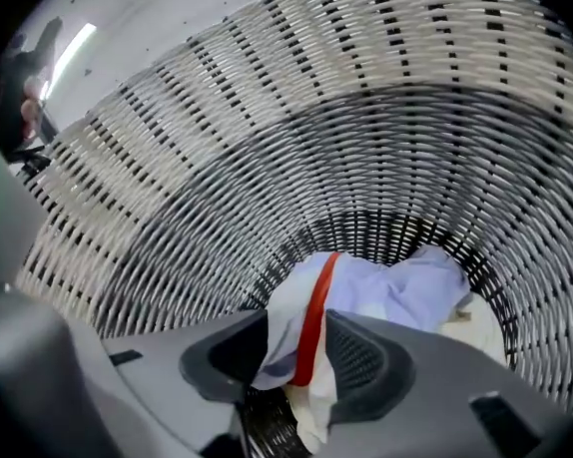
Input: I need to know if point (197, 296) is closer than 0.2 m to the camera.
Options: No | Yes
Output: Yes
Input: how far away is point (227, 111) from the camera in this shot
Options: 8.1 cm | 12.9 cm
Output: 12.9 cm
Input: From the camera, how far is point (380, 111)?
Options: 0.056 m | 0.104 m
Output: 0.104 m
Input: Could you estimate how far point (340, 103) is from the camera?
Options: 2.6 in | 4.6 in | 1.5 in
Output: 4.6 in
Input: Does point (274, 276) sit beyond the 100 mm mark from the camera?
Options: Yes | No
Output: Yes
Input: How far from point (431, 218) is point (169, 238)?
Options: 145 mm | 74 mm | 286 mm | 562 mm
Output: 286 mm
